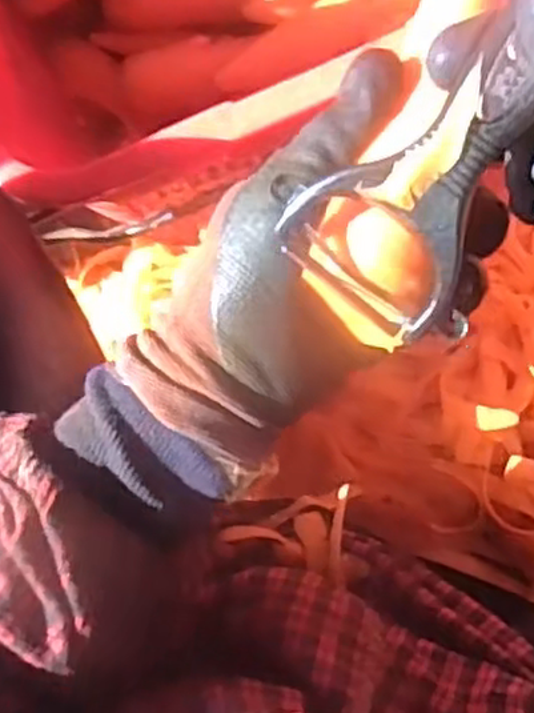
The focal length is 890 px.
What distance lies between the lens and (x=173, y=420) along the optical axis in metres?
0.312

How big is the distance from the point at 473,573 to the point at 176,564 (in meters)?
0.308

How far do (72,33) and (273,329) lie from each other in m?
0.510

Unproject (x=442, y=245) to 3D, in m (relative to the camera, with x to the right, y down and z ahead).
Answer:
(0.054, -0.033, 0.279)

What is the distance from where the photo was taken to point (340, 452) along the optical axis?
0.584 meters

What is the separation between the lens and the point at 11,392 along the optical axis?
477 mm

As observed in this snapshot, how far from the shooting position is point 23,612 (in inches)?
12.09

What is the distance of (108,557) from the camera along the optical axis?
0.310 metres

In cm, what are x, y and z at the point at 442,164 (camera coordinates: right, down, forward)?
(5.3, -5.7, 27.5)

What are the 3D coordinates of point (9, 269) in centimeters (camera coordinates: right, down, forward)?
(-14.3, -4.7, 49.3)

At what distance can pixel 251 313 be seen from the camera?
0.312 metres

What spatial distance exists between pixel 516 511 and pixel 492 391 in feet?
0.265

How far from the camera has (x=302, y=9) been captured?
67.2 centimetres

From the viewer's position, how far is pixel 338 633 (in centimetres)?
37.7

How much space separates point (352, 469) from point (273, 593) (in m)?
0.199

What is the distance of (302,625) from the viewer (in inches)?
14.86

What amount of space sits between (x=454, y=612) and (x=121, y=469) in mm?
202
